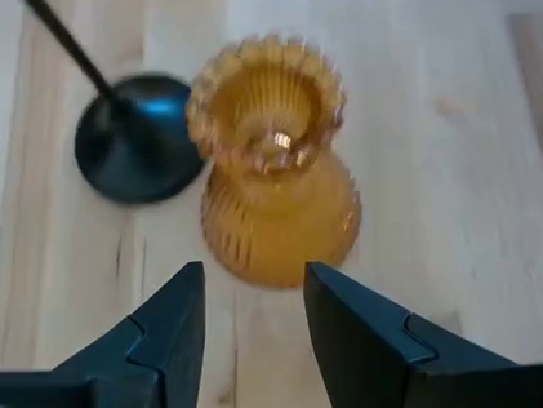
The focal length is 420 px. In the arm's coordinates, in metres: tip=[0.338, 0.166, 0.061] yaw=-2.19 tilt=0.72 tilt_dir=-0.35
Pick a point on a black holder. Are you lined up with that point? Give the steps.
Black holder: at (137, 153)
Where the gripper would land if lowered straight down: (288, 312)
Offset right in the picture ≈ -0.064 m
Offset up in the picture ≈ 0.070 m
Picture right, in the arm's axes = (cos(yaw), sin(yaw)) = (cos(-2.19), sin(-2.19)) = (-0.580, -0.814)
Picture up, in the arm's axes = (-sin(yaw), cos(yaw)) = (0.814, -0.580)
Move = offset right × picture right + offset up × picture up = -0.064 × (-0.580, -0.814) + 0.070 × (0.814, -0.580) = (0.094, 0.011) m
Goal = tip + move = (0.338, 0.166) + (0.094, 0.011) = (0.432, 0.177) m
Distance to move = √(0.094² + 0.011²) = 0.095 m
Lined up (within 0.02 m)? 0.095 ≥ 0.02, so no
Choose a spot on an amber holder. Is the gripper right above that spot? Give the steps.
Amber holder: at (277, 165)
Where the gripper would land if lowered straight down: (288, 312)
Offset right in the picture ≈ 0.006 m, ignoring height (the point only appears left of the landing spot because of the viewpoint)
Offset up in the picture ≈ 0.026 m
Picture right, in the arm's axes = (cos(yaw), sin(yaw)) = (cos(-2.19), sin(-2.19)) = (-0.580, -0.814)
Picture up, in the arm's axes = (-sin(yaw), cos(yaw)) = (0.814, -0.580)
Move = offset right × picture right + offset up × picture up = 0.006 × (-0.580, -0.814) + 0.026 × (0.814, -0.580) = (0.018, -0.020) m
Goal = tip + move = (0.338, 0.166) + (0.018, -0.020) = (0.356, 0.146) m
Distance to move = √(0.018² + (-0.020)²) = 0.027 m
Lined up (within 0.02 m)? 0.027 ≥ 0.02, so no
